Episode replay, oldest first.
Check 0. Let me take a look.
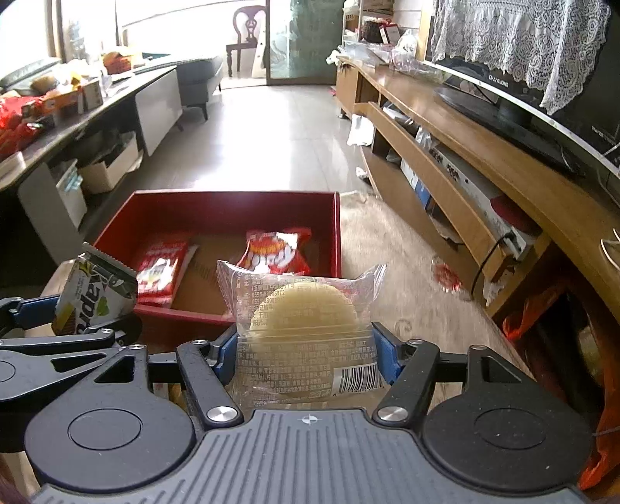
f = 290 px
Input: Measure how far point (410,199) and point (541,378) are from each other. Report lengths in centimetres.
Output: 50.1 cm
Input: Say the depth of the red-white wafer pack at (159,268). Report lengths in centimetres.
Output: 27.0 cm
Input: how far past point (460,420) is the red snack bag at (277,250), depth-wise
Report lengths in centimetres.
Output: 21.4 cm
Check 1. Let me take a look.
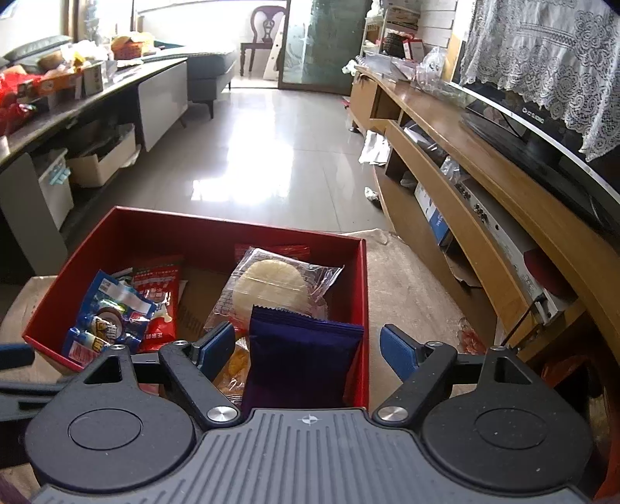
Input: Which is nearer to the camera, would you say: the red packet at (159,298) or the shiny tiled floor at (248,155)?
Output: The red packet
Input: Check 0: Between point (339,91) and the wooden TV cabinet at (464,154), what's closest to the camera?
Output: The wooden TV cabinet at (464,154)
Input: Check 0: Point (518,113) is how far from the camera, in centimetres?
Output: 48.2 cm
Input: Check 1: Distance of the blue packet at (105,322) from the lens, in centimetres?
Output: 17.6 cm
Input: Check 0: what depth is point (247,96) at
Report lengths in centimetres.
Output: 172.7 cm
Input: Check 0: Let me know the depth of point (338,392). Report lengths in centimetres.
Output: 10.5 cm
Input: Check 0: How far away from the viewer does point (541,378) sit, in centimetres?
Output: 29.4 cm
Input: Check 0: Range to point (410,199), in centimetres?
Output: 67.2 cm
